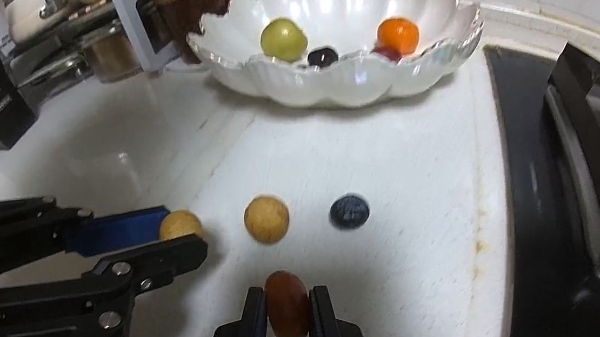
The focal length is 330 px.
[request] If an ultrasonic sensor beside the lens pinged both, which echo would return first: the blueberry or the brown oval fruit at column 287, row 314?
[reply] the brown oval fruit
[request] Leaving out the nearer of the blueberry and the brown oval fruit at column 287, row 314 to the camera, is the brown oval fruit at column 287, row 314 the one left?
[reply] no
